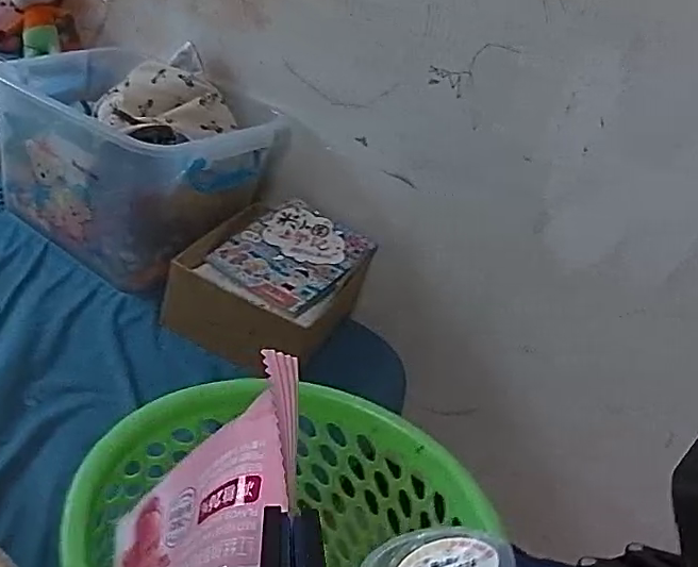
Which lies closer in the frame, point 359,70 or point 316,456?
point 316,456

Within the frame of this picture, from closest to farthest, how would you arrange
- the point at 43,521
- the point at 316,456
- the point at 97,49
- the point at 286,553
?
1. the point at 286,553
2. the point at 316,456
3. the point at 43,521
4. the point at 97,49

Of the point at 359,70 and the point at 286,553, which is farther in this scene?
the point at 359,70

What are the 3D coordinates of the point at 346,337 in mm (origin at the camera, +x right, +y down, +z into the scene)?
(-4, 83, 1003)

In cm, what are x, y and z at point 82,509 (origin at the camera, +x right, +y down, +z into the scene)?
(-14.2, 11.9, 31.6)

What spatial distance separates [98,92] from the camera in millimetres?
1101

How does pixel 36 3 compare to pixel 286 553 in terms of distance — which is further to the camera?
pixel 36 3

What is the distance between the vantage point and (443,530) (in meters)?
0.292

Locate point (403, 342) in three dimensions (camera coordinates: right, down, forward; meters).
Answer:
(0.089, 0.094, 1.057)

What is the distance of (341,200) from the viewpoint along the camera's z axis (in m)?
1.038

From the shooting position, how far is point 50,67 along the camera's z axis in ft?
3.307

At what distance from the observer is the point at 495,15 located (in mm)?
826

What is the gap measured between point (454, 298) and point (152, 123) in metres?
0.513

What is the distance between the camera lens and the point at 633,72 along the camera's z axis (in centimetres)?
76.0

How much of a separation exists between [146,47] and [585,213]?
82.6 cm

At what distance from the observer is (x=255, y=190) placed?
1042 millimetres

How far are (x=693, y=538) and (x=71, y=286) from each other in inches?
35.41

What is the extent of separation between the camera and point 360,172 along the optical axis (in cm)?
100.7

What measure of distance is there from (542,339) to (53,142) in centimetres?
77.8

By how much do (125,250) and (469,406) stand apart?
0.582 meters

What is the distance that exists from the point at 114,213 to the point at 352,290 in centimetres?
37.4

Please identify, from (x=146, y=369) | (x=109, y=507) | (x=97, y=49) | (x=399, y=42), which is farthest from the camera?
(x=97, y=49)

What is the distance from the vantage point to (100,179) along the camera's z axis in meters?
0.873
